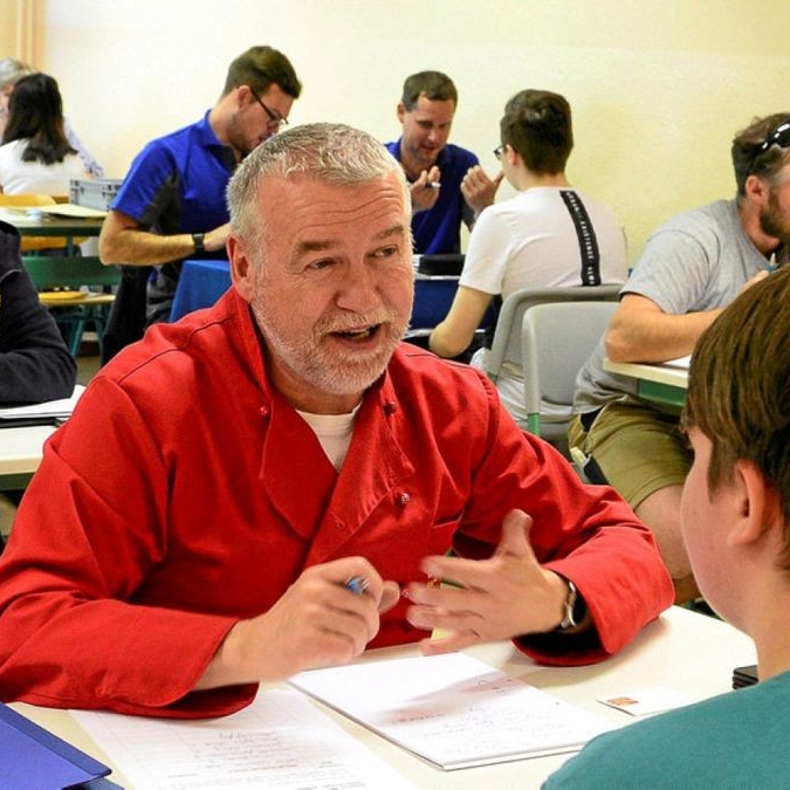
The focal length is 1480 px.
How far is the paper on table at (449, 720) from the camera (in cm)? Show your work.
Edges: (291, 680), (605, 728)
Actual size: about 33.9 cm
Apparent size = sqrt((605 - 291)^2 + (728 - 680)^2) = 318 px
Depth = focal length * actual size / apparent size = 1480 * 33.9 / 318 = 157.8 cm
